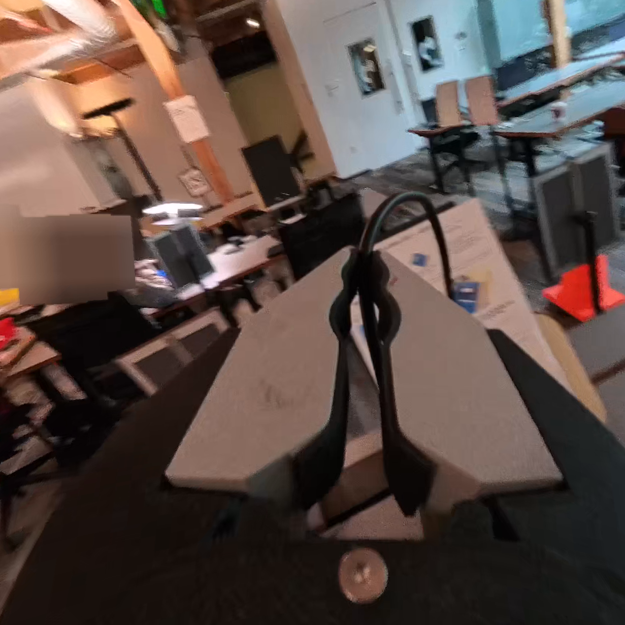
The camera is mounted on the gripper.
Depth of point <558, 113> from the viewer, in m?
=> 2.58
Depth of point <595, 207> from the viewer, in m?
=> 1.00
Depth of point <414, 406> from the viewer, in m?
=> 0.08
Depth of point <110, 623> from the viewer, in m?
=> 0.05
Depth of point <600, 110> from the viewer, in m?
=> 2.36
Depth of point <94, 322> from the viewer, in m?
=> 2.13
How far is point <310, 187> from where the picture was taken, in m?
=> 4.05
